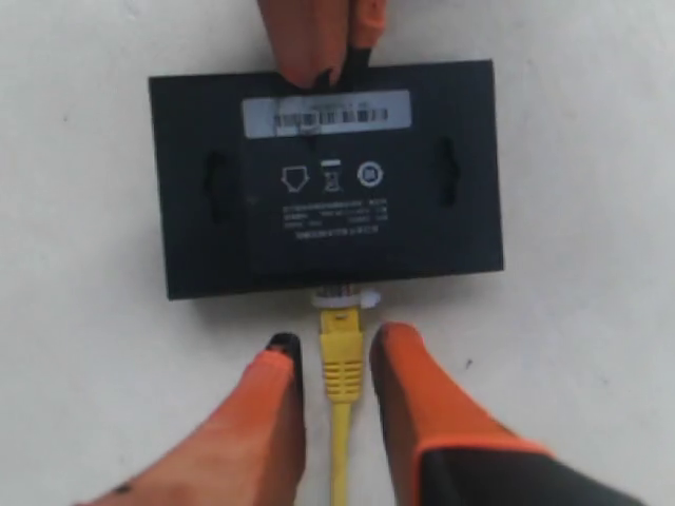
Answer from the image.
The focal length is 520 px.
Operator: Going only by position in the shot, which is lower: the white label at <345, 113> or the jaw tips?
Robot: The jaw tips.
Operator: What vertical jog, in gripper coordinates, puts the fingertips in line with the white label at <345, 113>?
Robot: Up: 2.2 in.
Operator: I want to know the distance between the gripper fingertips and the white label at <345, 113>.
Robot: Approximately 2.6 in.
